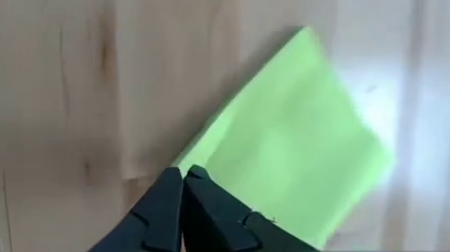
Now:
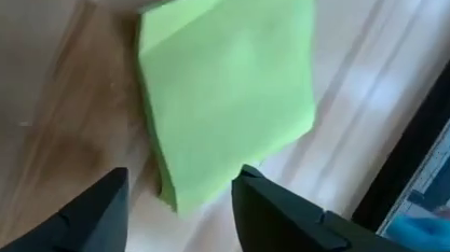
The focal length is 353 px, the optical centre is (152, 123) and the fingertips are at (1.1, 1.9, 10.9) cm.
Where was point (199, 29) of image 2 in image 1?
[226, 149]
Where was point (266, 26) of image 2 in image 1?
[287, 112]
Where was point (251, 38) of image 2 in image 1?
[281, 127]
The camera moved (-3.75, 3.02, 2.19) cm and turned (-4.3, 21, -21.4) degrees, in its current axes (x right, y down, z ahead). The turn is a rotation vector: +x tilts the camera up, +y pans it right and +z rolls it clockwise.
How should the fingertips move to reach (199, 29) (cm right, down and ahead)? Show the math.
In image 1: (226, 149)
Lens distortion: small
Corrected for the turn = (226, 149) rotated by (4.3, -21, 21.4) degrees = (88, 124)
Shift in x = 88 - 199 = -111 px
Pixels from centre = 88 - 152 = -64 px
Depth = (focal length * move right - pixels from centre * move ahead) / shift = (353 * (-3.75) - (-64) * 2.19) / (-111) = (-1323.75 - (-140.16)) / (-111) = -1183.59 / (-111) = 10.7 cm
Right of the camera = (x - centre x) * depth / focal length = (199 - 152) * 10.7 / 353 = 1.4 cm
Down from the camera = (y - centre y) * depth / focal length = (29 - 123) * 10.7 / 353 = -2.8 cm
Offset = (right, down, depth) - fingertips = (1.4, -2.8, 10.7) - (1.1, 1.9, 10.9) = (0.3, -4.7, -0.2) cm
Is that point where the fingertips would close? no
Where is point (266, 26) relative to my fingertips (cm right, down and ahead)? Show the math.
In image 1: (287, 112)
Lens distortion: small
Corrected for the turn = (287, 112) rotated by (4.3, -21, 21.4) degrees = (154, 111)
Shift in x = 154 - 266 = -112 px
Pixels from centre = 154 - 152 = 2 px
Depth = (focal length * move right - pixels from centre * move ahead) / shift = (353 * (-3.75) - 2 * 2.19) / (-112) = (-1323.75 - 4.38) / (-112) = -1328.13 / (-112) = 11.9 cm
Right of the camera = (x - centre x) * depth / focal length = (266 - 152) * 11.9 / 353 = 3.8 cm
Down from the camera = (y - centre y) * depth / focal length = (26 - 123) * 11.9 / 353 = -3.3 cm
Offset = (right, down, depth) - fingertips = (3.8, -3.3, 11.9) - (1.1, 1.9, 10.9) = (2.7, -5.2, 1.0) cm
Is that point where the fingertips would close? no
